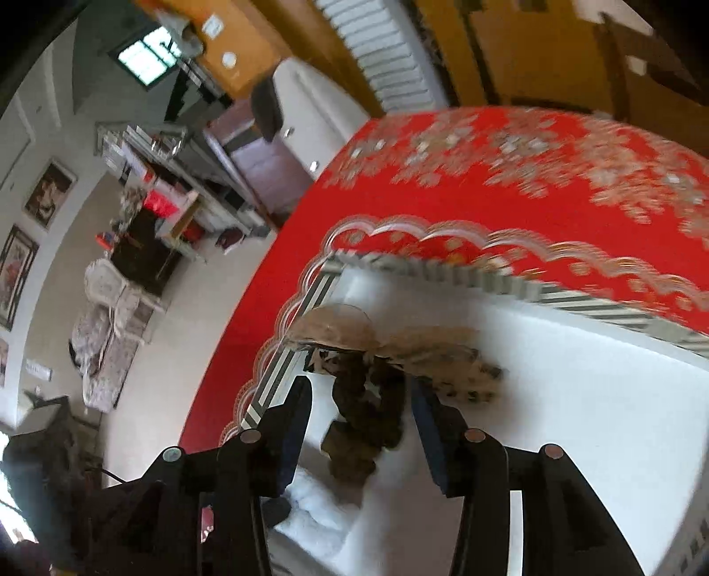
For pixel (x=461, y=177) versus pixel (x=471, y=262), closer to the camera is pixel (x=471, y=262).
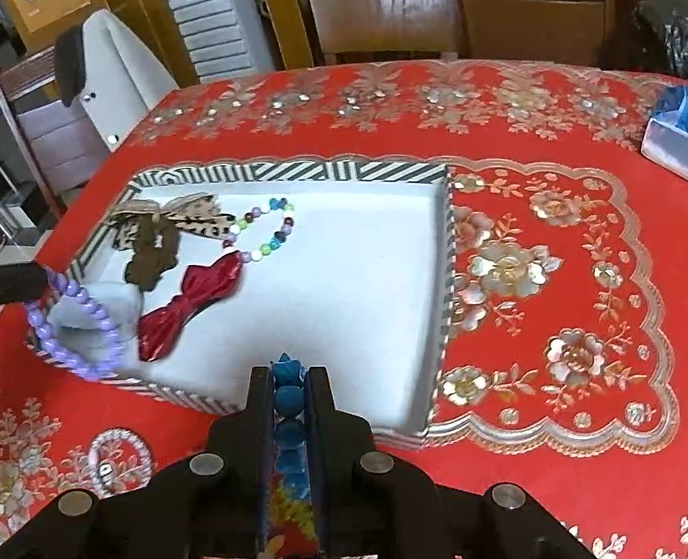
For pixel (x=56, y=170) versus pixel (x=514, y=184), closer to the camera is pixel (x=514, y=184).
